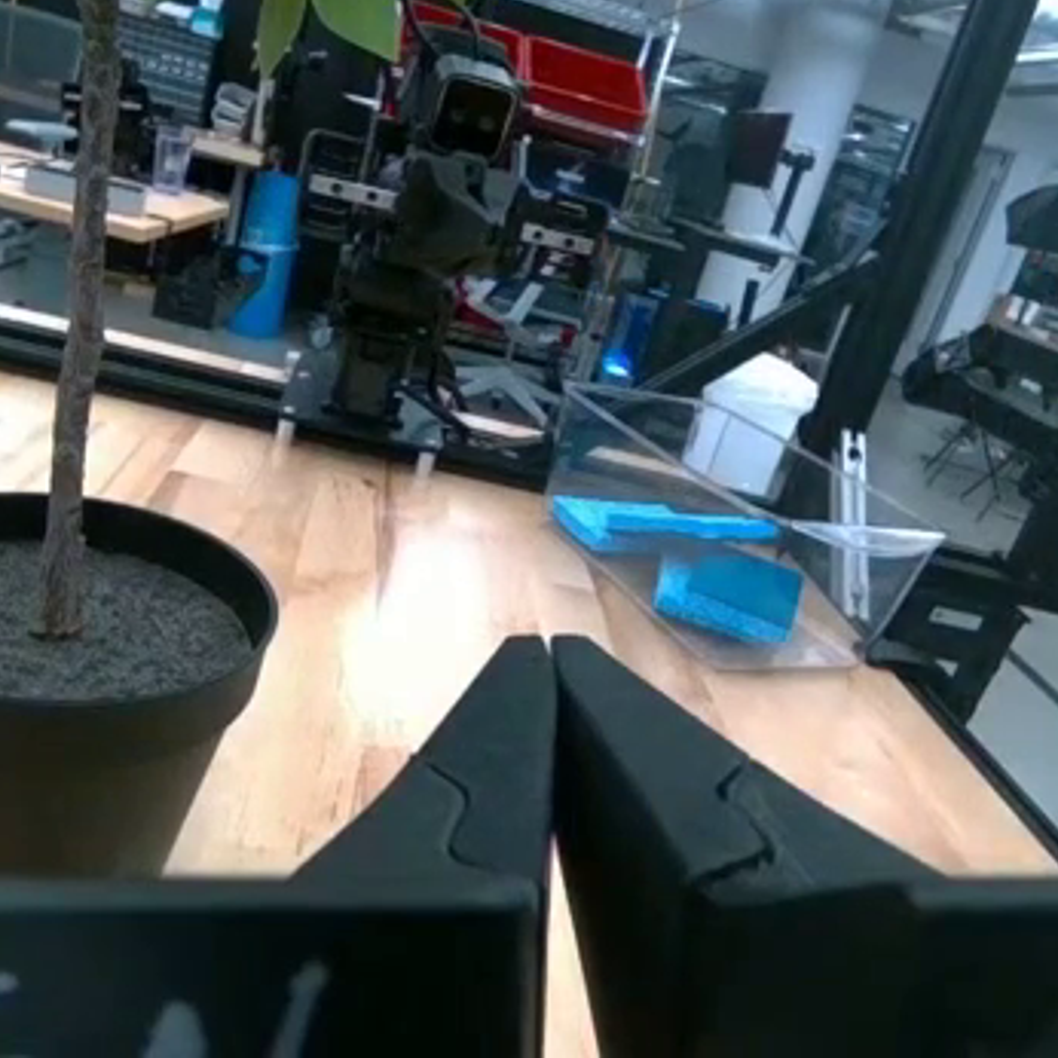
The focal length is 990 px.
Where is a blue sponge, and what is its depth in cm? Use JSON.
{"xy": [732, 594], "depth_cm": 60.4}
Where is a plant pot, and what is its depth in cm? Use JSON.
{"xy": [16, 784], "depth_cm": 23.5}
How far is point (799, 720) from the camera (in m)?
0.534
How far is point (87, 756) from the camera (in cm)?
23.5
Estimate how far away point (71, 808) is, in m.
0.245
